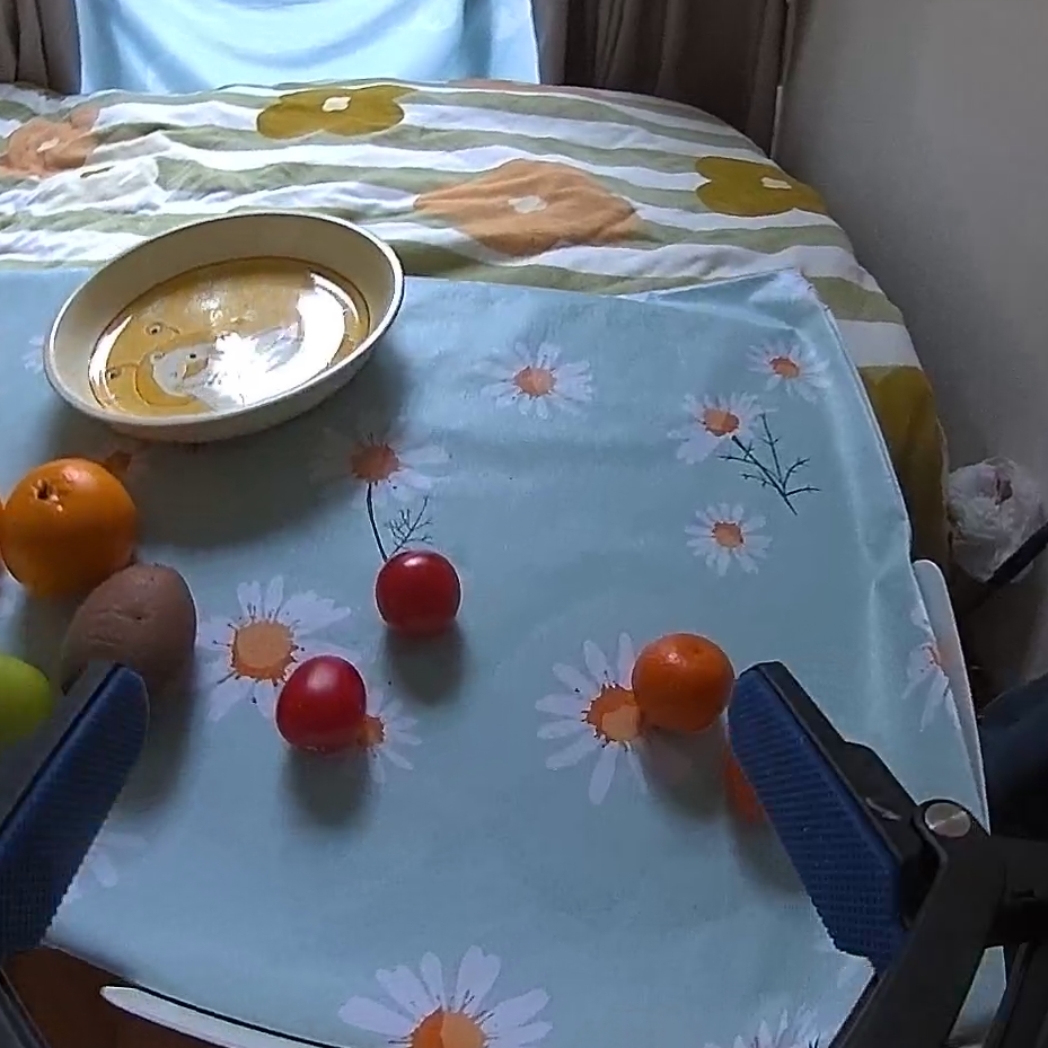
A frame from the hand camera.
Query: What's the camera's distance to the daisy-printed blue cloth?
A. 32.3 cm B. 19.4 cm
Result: B
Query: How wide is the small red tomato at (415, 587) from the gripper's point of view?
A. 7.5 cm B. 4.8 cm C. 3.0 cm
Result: C
